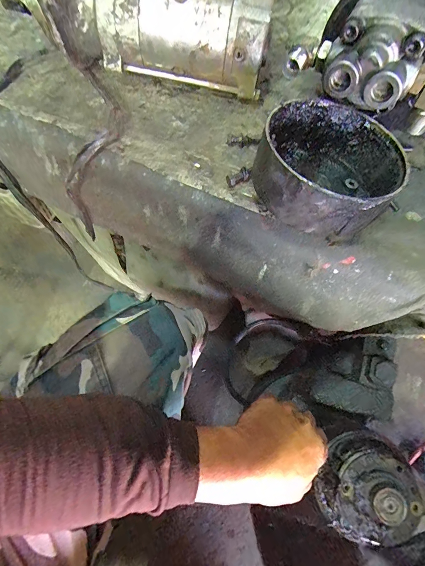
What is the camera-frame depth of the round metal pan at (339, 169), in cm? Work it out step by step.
Opposite edges: (261, 138), (402, 188)
Actual size across the line of sight ~ 12.4 cm
Size in pixels = sqrt((402 - 261)**2 + (188 - 138)**2) = 150 px
Focal length ~ 300 px
Distance from the camera = focal length * actual size / size in pixels = 300 * 12.4 / 150 = 24.8 cm
